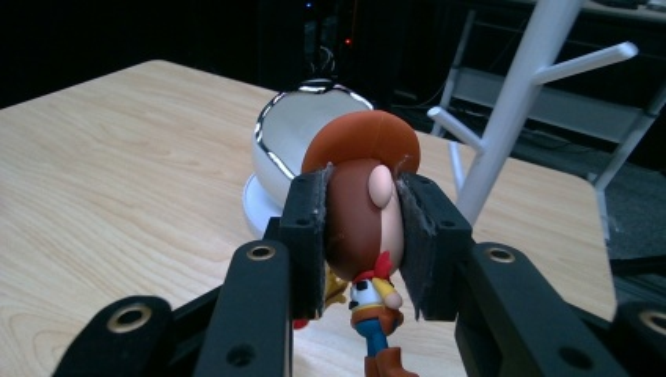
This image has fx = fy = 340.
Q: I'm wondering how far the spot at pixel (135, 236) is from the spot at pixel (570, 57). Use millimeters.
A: 1903
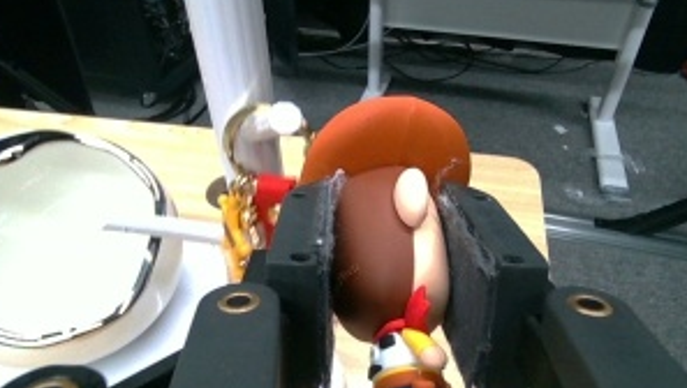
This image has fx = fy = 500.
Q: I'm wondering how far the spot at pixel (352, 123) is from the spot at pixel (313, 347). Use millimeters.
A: 44
